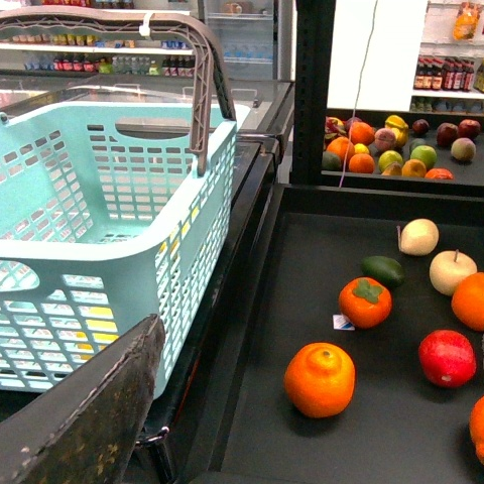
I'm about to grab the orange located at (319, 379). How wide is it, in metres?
0.090 m
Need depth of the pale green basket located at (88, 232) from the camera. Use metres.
0.595 m
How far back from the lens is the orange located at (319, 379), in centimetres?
48.3 cm
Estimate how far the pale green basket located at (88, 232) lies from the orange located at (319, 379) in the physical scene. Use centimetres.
39.7 cm
